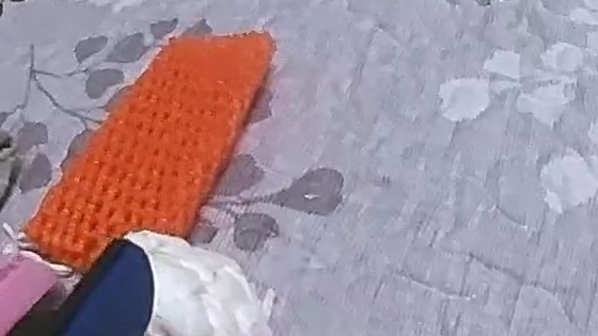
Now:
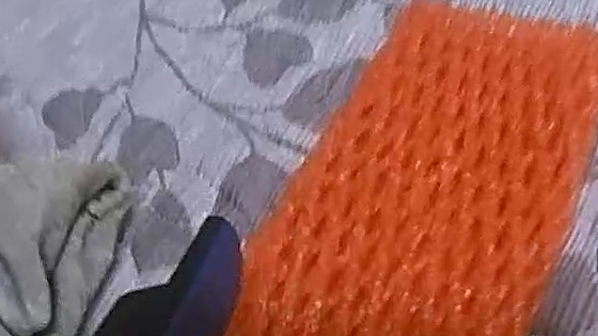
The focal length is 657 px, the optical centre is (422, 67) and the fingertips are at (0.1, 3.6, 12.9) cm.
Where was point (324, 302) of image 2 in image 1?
[106, 181]
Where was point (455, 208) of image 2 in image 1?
[174, 134]
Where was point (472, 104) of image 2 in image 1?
[190, 83]
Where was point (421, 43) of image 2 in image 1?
[168, 58]
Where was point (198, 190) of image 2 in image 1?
[57, 152]
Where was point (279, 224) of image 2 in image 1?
[88, 150]
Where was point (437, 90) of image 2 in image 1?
[173, 80]
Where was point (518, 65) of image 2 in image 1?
[217, 60]
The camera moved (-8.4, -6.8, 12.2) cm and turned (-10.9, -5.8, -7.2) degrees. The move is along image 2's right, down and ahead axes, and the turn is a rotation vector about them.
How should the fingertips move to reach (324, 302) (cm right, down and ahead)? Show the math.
Match in image 1: (106, 181)
Lens distortion: noticeable, but triangulation still works here
Without the rotation = (106, 181) rotated by (10.9, 5.8, 7.2) degrees = (183, 19)
Parallax in y = 19 - 302 = -283 px
Pixels from centre = 19 - 67 = -48 px
Depth = (focal length * move down - pixels from centre * move ahead) / parallax = (657 * (-6.8) - (-48) * 12.2) / (-283) = (-4467.6 - (-585.6)) / (-283) = -3882 / (-283) = 13.7 cm
Right of the camera: about -2.2 cm
Down from the camera: about 5.2 cm
Offset = (right, down, depth) - fingertips = (-2.2, 5.2, 13.7) - (0.1, 3.6, 12.9) = (-2.3, 1.6, 0.8) cm
Is that point where the fingertips would close? maybe
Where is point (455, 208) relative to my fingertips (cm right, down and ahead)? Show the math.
Match in image 1: (174, 134)
Lens distortion: noticeable, but triangulation still works here
Without the rotation = (174, 134) rotated by (10.9, 5.8, 7.2) degrees = (248, -18)
Parallax in y = -18 - 208 = -226 px
Pixels from centre = -18 - 67 = -85 px
Depth = (focal length * move down - pixels from centre * move ahead) / parallax = (657 * (-6.8) - (-85) * 12.2) / (-226) = (-4467.6 - (-1037)) / (-226) = -3430.6 / (-226) = 15.2 cm
Right of the camera = (x - centre x) * depth / focal length = (455 - 422) * 15.2 / 657 = 0.8 cm
Down from the camera = (y - centre y) * depth / focal length = (208 - 67) * 15.2 / 657 = 3.3 cm
Offset = (right, down, depth) - fingertips = (0.8, 3.3, 15.2) - (0.1, 3.6, 12.9) = (0.7, -0.3, 2.3) cm
Is that point where the fingertips would close? no
